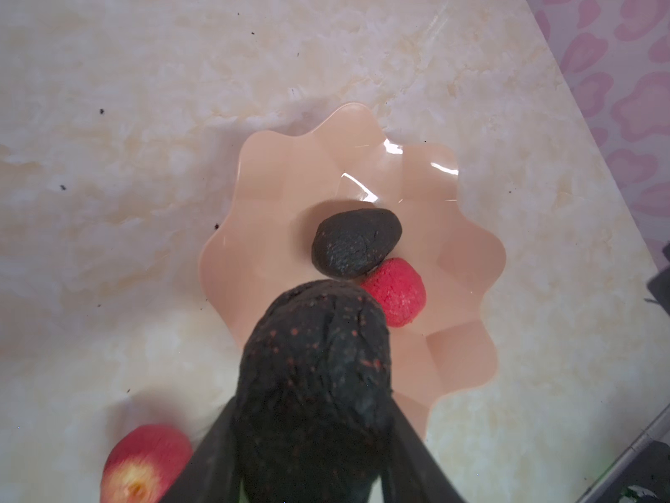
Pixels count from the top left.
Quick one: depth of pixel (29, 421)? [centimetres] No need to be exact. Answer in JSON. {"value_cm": 18}
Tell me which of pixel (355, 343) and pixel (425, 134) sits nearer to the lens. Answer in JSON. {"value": "pixel (355, 343)"}
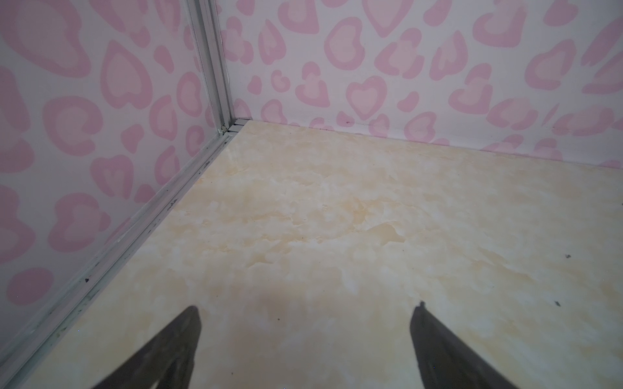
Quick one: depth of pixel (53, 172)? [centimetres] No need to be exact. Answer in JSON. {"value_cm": 23}
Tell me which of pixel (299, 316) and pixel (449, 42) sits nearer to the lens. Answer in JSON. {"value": "pixel (299, 316)"}
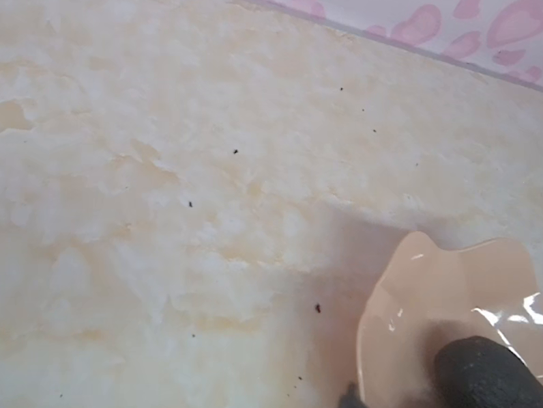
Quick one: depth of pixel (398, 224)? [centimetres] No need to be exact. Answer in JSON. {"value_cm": 47}
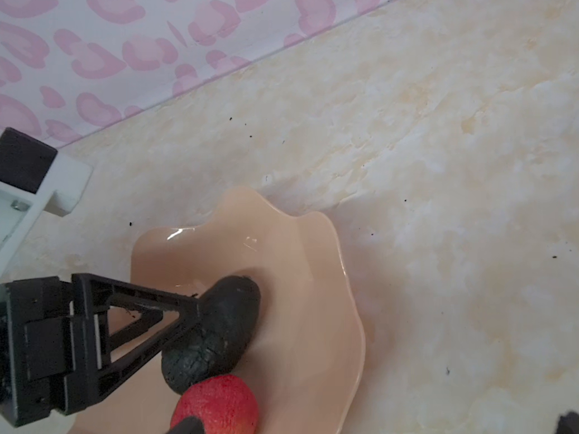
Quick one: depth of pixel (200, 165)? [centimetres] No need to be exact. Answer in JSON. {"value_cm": 51}
